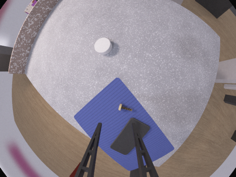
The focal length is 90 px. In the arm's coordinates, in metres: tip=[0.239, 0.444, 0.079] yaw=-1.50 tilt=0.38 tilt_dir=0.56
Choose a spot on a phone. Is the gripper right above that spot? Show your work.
Phone: pixel (126, 137)
Spot straight below the gripper: (125, 104)
Error right in the image ≈ 0.010 m
Error up in the image ≈ -0.110 m
Image right, in the arm's axes = (cos(yaw), sin(yaw)) = (cos(-1.50), sin(-1.50)) = (0.071, -0.997)
Image up, in the arm's axes = (-sin(yaw), cos(yaw)) = (0.997, 0.071)
Move = error right × image right + error up × image up = 0.010 × (0.071, -0.997) + (-0.110) × (0.997, 0.071) = (-0.109, -0.018) m
Target = tip + move = (0.239, 0.444) + (-0.109, -0.018) = (0.130, 0.426) m
Length of the move = √((-0.109)² + (-0.018)²) = 0.110 m
Lined up (within 0.02 m)? 0.110 ≥ 0.02, so no
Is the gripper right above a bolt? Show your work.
Bolt: pixel (123, 108)
Spot straight below the gripper: (125, 104)
Error right in the image ≈ -0.002 m
Error up in the image ≈ -0.010 m
Image right, in the arm's axes = (cos(yaw), sin(yaw)) = (cos(-1.50), sin(-1.50)) = (0.071, -0.997)
Image up, in the arm's axes = (-sin(yaw), cos(yaw)) = (0.997, 0.071)
Move = error right × image right + error up × image up = -0.002 × (0.071, -0.997) + (-0.010) × (0.997, 0.071) = (-0.010, 0.001) m
Target = tip + move = (0.239, 0.444) + (-0.010, 0.001) = (0.229, 0.445) m
Length of the move = √((-0.010)² + 0.001²) = 0.010 m
Lined up (within 0.02 m)? 0.010 < 0.02, so yes
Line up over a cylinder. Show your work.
Cylinder: pixel (103, 46)
Spot straight below the gripper: (125, 104)
Error right in the image ≈ -0.060 m
Error up in the image ≈ 0.166 m
Image right, in the arm's axes = (cos(yaw), sin(yaw)) = (cos(-1.50), sin(-1.50)) = (0.071, -0.997)
Image up, in the arm's axes = (-sin(yaw), cos(yaw)) = (0.997, 0.071)
Move = error right × image right + error up × image up = -0.060 × (0.071, -0.997) + 0.166 × (0.997, 0.071) = (0.161, 0.072) m
Target = tip + move = (0.239, 0.444) + (0.161, 0.072) = (0.400, 0.516) m
Length of the move = √(0.161² + 0.072²) = 0.176 m
Lined up before moving (within 0.02 m)? 0.176 ≥ 0.02, so no
